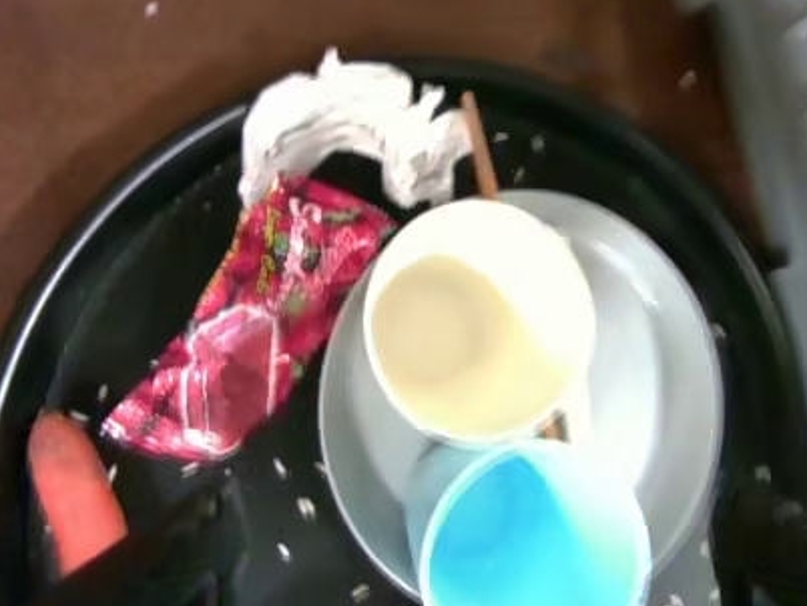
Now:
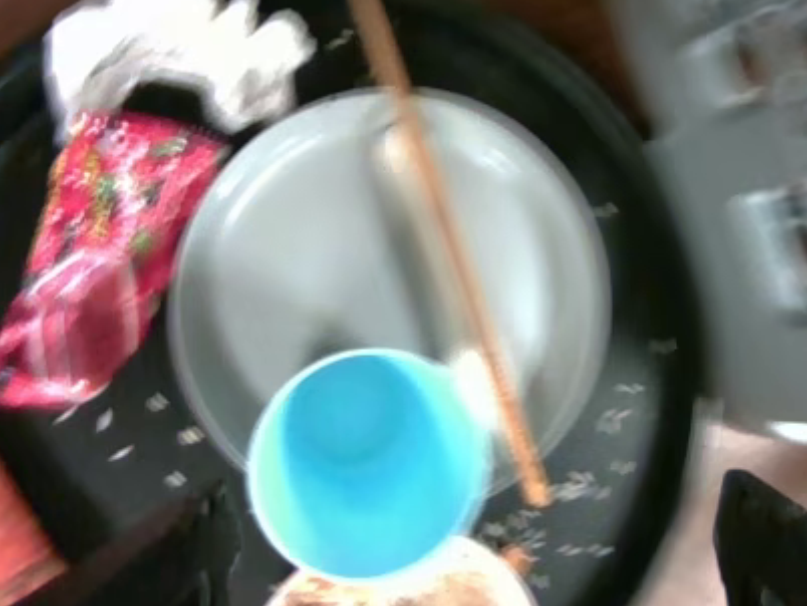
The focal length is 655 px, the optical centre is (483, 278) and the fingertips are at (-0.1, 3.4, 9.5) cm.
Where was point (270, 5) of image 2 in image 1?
[450, 97]
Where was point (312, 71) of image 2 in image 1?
[477, 161]
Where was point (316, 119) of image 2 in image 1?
[474, 207]
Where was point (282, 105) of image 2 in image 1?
[449, 188]
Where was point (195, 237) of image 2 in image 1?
[350, 307]
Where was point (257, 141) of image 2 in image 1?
[420, 220]
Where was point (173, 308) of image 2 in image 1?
[322, 376]
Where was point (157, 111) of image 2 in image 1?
[338, 180]
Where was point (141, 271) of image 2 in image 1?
[290, 331]
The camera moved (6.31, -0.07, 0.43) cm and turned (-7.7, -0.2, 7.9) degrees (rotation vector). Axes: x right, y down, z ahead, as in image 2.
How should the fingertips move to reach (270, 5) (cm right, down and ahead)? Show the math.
Match in image 1: (450, 97)
Lens distortion: small
Without the rotation = (450, 97) rotated by (7.7, 0.2, -7.9) degrees = (419, 5)
Parallax in x = 419 - 270 = 149 px
Pixels from centre = 419 - 483 = -64 px
Depth = (focal length * move right - pixels from centre * move ahead) / parallax = (655 * 6.31 - (-64) * 0.43) / 149 = (4133.05 - (-27.52)) / 149 = 4160.57 / 149 = 27.9 cm
Right of the camera ~ -9.2 cm
Down from the camera ~ -11.8 cm
Offset = (right, down, depth) - fingertips = (-9.2, -11.8, 27.9) - (-0.1, 3.4, 9.5) = (-9.1, -15.2, 18.4) cm
Between the fingers? no
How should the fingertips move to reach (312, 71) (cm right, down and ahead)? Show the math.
Match in image 1: (477, 161)
Lens distortion: small
Without the rotation = (477, 161) rotated by (7.7, 0.2, -7.9) degrees = (456, 70)
Parallax in x = 456 - 312 = 144 px
Pixels from centre = 456 - 483 = -27 px
Depth = (focal length * move right - pixels from centre * move ahead) / parallax = (655 * 6.31 - (-27) * 0.43) / 144 = (4133.05 - (-11.61)) / 144 = 4144.66 / 144 = 28.8 cm
Right of the camera = (x - centre x) * depth / focal length = (312 - 483) * 28.8 / 655 = -7.5 cm
Down from the camera = (y - centre y) * depth / focal length = (71 - 278) * 28.8 / 655 = -9.1 cm
Offset = (right, down, depth) - fingertips = (-7.5, -9.1, 28.8) - (-0.1, 3.4, 9.5) = (-7.4, -12.5, 19.3) cm
Between the fingers? no
